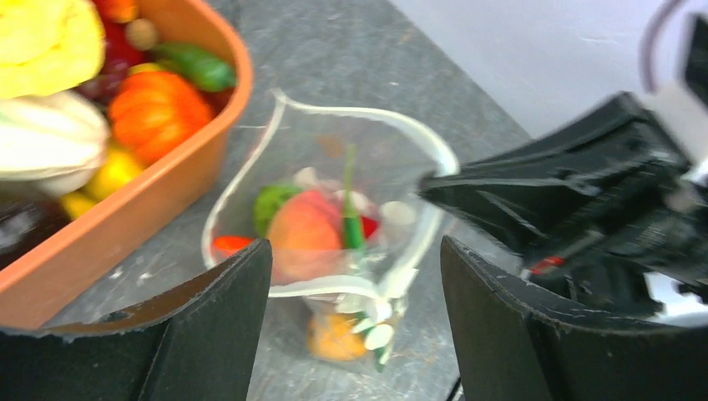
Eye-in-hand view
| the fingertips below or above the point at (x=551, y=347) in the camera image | above |
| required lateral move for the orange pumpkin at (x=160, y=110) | left |
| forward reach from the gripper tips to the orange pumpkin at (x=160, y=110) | 145 millimeters |
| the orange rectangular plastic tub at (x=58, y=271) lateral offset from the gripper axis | 188 millimeters left |
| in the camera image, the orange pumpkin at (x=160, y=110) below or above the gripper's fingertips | above |
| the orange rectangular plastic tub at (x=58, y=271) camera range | 225 millimeters |
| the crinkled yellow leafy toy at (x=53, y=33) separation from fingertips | 226 millimeters |
